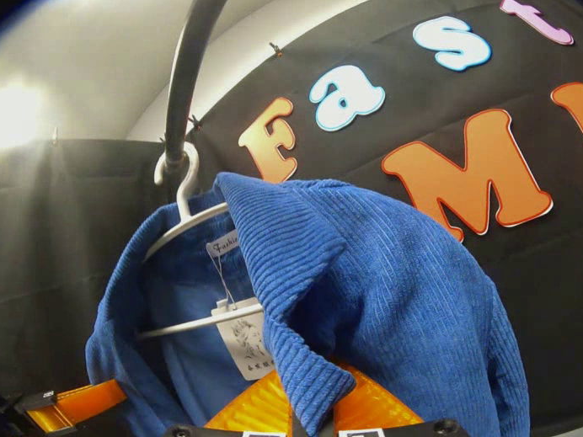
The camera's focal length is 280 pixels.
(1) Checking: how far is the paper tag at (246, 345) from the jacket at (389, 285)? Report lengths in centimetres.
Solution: 14.9 cm
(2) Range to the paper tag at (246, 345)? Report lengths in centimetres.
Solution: 21.5 cm
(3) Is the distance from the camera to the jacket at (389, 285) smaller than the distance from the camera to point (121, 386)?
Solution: yes
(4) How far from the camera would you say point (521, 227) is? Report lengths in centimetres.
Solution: 48.5 cm
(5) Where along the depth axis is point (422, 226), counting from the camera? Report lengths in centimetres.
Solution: 16.8 cm
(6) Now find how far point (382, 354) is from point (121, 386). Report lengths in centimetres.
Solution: 23.2 cm
